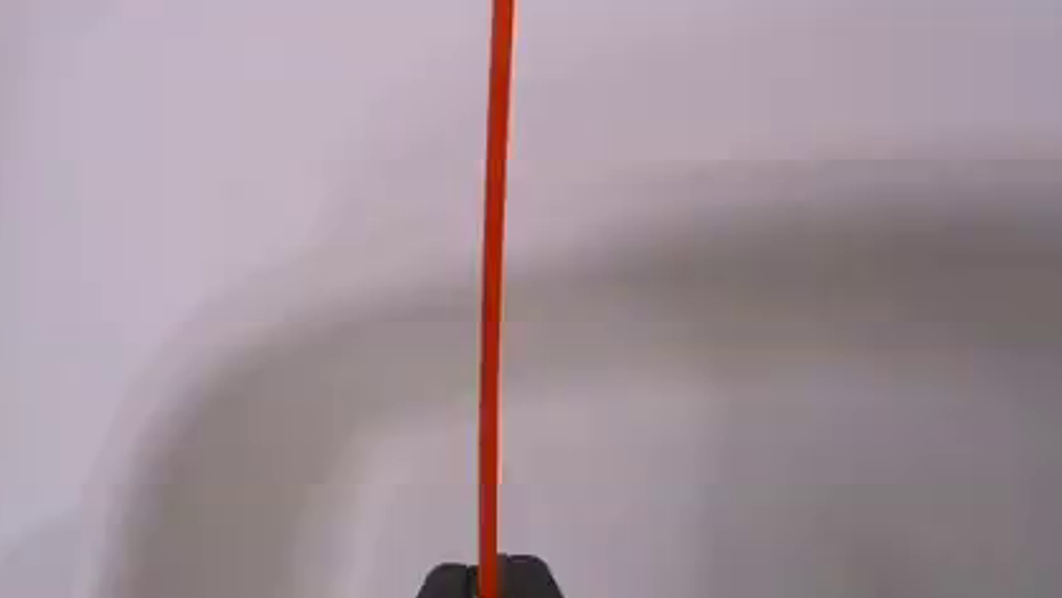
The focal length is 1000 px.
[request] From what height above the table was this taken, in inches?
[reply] ~6.3 inches.
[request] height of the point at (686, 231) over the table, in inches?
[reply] ~1.4 inches.
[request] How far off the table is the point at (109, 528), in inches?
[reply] ~1.5 inches.
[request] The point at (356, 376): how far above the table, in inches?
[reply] ~0.8 inches.
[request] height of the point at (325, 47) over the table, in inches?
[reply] ~0.0 inches.
